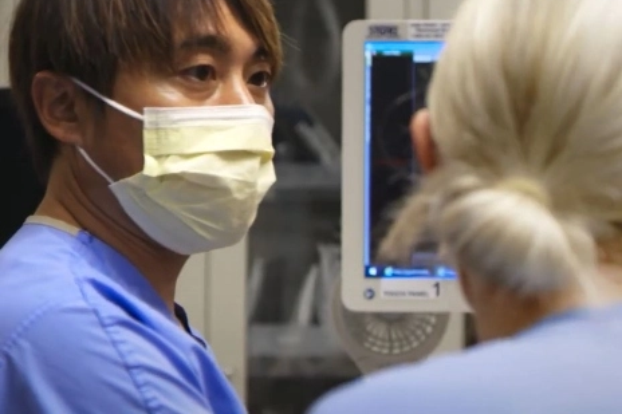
(1) Compute the norm of the vector from the yellow surgical mask near x=196, y=173 to the spot at x=484, y=290.
Solution: 0.4 m
(2) What depth would a depth sensor at the camera report for the yellow surgical mask?
Solution: 1.3 m
(3) The spot at x=401, y=56 or the spot at x=601, y=202, which one's closer?
Solution: the spot at x=601, y=202
(4) whether the spot at x=79, y=252 is farther from the viewer than the spot at x=484, y=290
Solution: yes
(5) what's the real distance the spot at x=79, y=252 to the spot at x=601, y=202
Solution: 0.5 m
